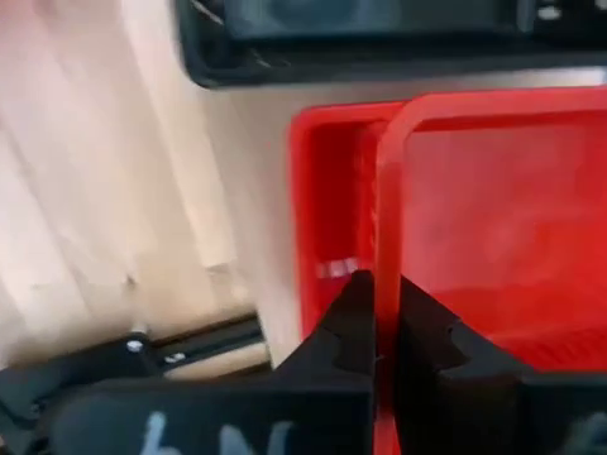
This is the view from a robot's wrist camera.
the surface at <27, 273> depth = 32 cm
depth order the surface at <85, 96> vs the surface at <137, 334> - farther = the surface at <137, 334>
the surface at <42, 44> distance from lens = 27 cm
